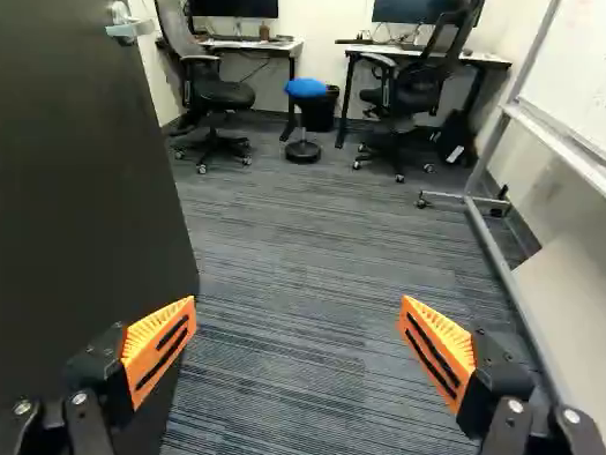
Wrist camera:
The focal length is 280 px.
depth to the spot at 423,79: 6.2 ft
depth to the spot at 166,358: 0.5 ft
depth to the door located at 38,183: 1.2 ft
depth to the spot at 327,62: 9.2 ft
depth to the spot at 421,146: 9.2 ft
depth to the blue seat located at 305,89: 6.7 ft
